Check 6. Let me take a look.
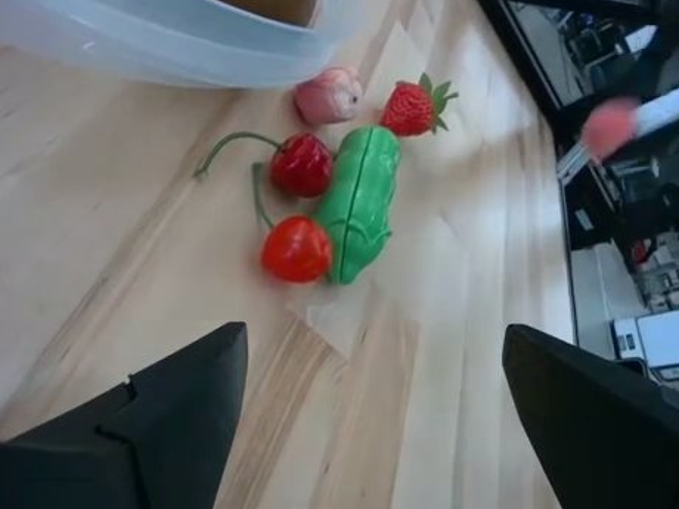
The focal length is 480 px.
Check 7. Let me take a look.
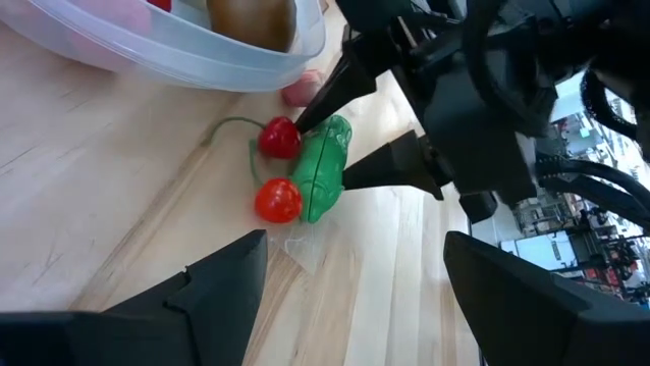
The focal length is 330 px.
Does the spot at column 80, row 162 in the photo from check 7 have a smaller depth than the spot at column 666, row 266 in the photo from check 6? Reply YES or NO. YES
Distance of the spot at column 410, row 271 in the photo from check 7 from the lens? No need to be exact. 0.30 metres
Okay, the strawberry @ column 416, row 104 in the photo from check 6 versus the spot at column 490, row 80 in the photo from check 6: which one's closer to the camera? the strawberry @ column 416, row 104 in the photo from check 6
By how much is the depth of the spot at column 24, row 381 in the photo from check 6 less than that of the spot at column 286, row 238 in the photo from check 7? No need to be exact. 0.08 metres
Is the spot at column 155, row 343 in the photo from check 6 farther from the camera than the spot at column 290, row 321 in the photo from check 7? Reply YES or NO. NO
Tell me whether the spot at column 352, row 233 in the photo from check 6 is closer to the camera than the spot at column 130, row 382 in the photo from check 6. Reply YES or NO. NO
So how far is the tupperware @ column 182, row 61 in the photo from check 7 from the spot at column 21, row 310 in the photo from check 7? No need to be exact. 0.09 metres
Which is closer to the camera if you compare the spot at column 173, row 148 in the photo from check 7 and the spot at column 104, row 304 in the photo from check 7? the spot at column 104, row 304 in the photo from check 7
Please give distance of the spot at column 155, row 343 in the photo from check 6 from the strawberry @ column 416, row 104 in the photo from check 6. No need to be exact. 0.21 metres
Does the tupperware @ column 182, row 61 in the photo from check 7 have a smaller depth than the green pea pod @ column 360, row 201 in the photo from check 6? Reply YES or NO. YES
